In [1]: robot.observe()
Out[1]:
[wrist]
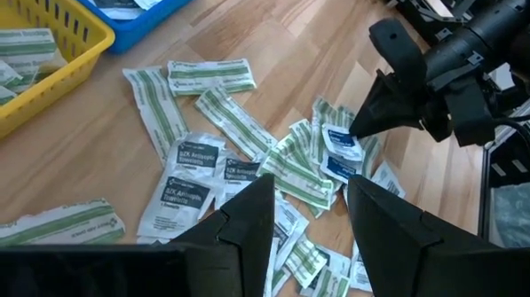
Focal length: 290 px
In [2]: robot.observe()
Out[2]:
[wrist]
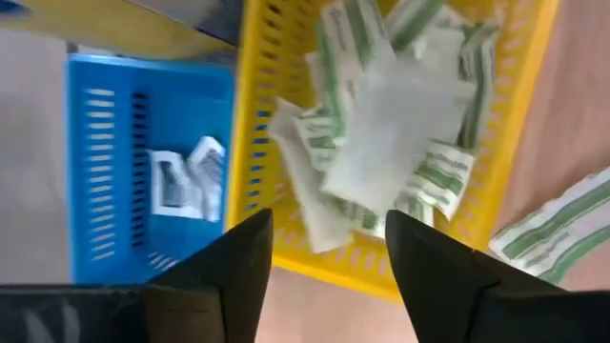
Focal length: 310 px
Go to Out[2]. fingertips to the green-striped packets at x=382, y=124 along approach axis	2.5 centimeters
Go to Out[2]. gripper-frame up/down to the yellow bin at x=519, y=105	up: 4.2 centimeters
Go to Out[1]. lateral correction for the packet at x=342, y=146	right: 5.5 centimeters
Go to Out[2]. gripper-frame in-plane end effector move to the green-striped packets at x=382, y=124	right: 2.0 centimeters, up: 3.2 centimeters
